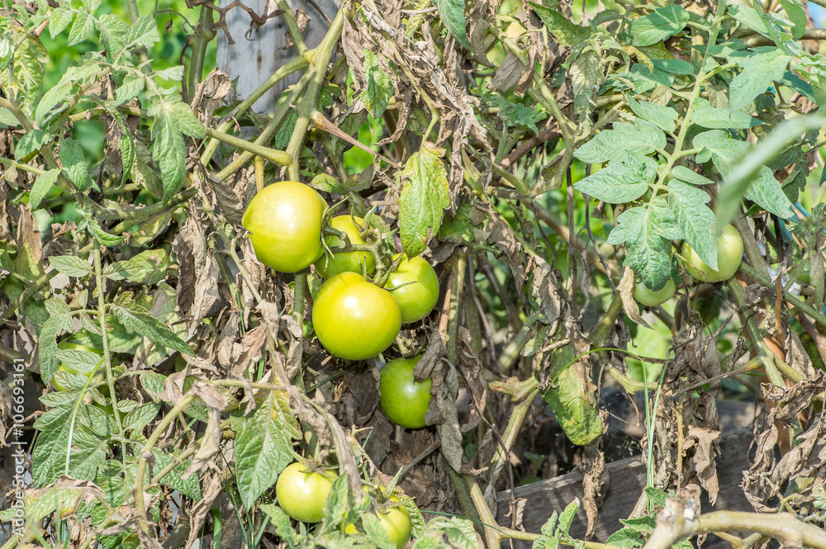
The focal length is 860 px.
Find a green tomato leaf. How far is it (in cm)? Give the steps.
Position in the image: (263, 446)
Opposite edges: (246, 508), (279, 391)
Apparent span = sqrt((279 - 246)**2 + (508 - 391)**2) = 122 px
Physical span ~ 8.5 cm
Distance from the camera = focal length * physical span / apparent span = 860 * 8.5 / 122 = 59.9 cm
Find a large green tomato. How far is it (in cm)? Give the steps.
Position in the image: (286, 225)
Opposite edges: (284, 181), (287, 272)
Apparent span = sqrt((287 - 284)**2 + (272 - 181)**2) = 91 px
Physical span ~ 6.6 cm
Distance from the camera = focal length * physical span / apparent span = 860 * 6.6 / 91 = 62.4 cm
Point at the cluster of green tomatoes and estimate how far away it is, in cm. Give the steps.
Position in the image: (347, 287)
Opposite edges: (270, 186), (429, 401)
Apparent span = sqrt((429 - 270)**2 + (401 - 186)**2) = 267 px
Physical span ~ 20.3 cm
Distance from the camera = focal length * physical span / apparent span = 860 * 20.3 / 267 = 65.4 cm
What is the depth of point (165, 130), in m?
0.60
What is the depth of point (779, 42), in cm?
61.0
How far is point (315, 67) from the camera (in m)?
0.71
